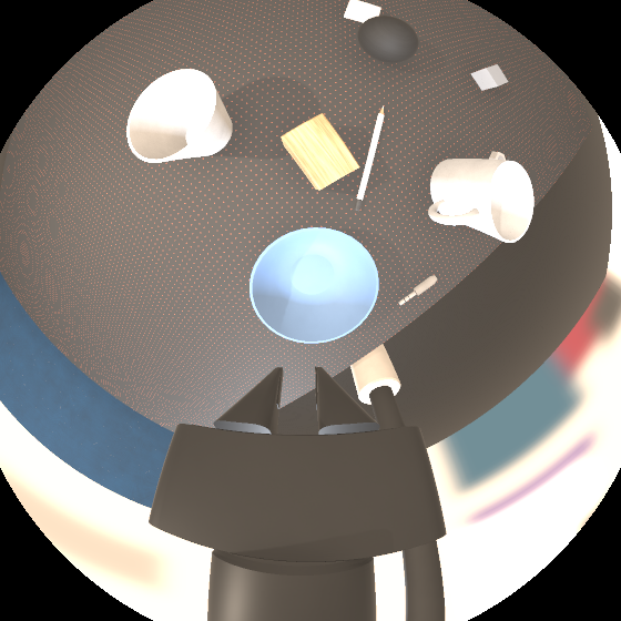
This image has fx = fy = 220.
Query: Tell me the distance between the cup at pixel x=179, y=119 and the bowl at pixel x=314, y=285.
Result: 26.5 cm.
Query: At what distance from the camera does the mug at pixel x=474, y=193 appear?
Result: 14.4 cm.
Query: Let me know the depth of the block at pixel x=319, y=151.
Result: 15.3 cm.
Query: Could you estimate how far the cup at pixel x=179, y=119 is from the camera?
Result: 13.3 cm.
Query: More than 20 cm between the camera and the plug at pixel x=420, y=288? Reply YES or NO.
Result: YES.
